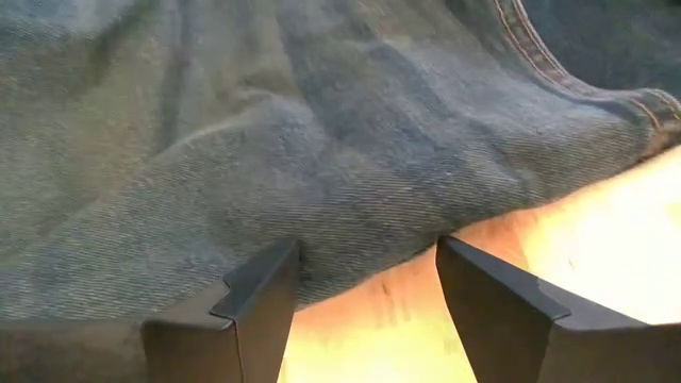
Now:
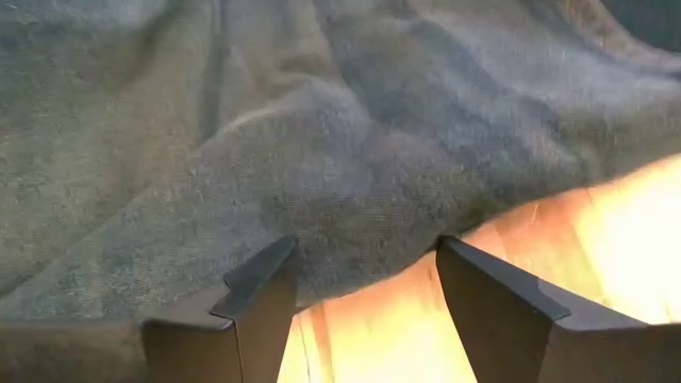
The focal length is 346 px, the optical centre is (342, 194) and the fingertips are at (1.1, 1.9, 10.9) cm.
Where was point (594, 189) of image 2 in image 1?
[538, 210]
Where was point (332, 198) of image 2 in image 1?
[282, 213]
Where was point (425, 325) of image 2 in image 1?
[379, 338]
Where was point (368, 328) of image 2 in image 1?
[324, 339]
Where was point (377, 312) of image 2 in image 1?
[333, 324]
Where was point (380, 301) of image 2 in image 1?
[335, 315]
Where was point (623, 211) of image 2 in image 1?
[565, 231]
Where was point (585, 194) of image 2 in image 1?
[530, 214]
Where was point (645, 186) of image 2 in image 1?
[583, 207]
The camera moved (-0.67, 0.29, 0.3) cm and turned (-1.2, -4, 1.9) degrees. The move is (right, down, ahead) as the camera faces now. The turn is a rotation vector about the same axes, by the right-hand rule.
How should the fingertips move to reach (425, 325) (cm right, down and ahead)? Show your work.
Same point in image 1: (379, 338)
Lens distortion: small
With the camera's turn undone = (379, 338) rotated by (1.2, 4, -1.9) degrees = (408, 329)
Disparity in x = 408 − 425 = -17 px
Pixels from centre = 408 − 342 = 66 px
Depth = (focal length × move right − pixels from centre × move ahead) ÷ disparity = (346 × (-0.67) − 66 × 0.3) ÷ (-17) = (-231.82 − 19.8) ÷ (-17) = -251.62 ÷ (-17) = 14.8 cm
Right of the camera = (x − centre x) × depth ÷ focal length = (425 − 342) × 14.8 ÷ 346 = 3.6 cm
Down from the camera = (y − centre y) × depth ÷ focal length = (325 − 194) × 14.8 ÷ 346 = 5.6 cm
Offset = (right, down, depth) − fingertips = (3.6, 5.6, 14.8) − (1.1, 1.9, 10.9) = (2.5, 3.7, 3.9) cm
Would the fingertips close on that exact spot? no
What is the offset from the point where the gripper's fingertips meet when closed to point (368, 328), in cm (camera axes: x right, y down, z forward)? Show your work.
Same point in image 1: (324, 339)
Lens distortion: small
With the camera's turn undone = (324, 339) rotated by (1.2, 4, -1.9) degrees = (353, 331)
Disparity in x = 353 − 368 = -15 px
Pixels from centre = 353 − 342 = 11 px
Depth = (focal length × move right − pixels from centre × move ahead) ÷ disparity = (346 × (-0.67) − 11 × 0.3) ÷ (-15) = (-231.82 − 3.3) ÷ (-15) = -235.12 ÷ (-15) = 15.7 cm
Right of the camera = (x − centre x) × depth ÷ focal length = (368 − 342) × 15.7 ÷ 346 = 1.2 cm
Down from the camera = (y − centre y) × depth ÷ focal length = (328 − 194) × 15.7 ÷ 346 = 6.1 cm
Offset = (right, down, depth) − fingertips = (1.2, 6.1, 15.7) − (1.1, 1.9, 10.9) = (0.1, 4.2, 4.8) cm
Would the fingertips close on that exact spot? no
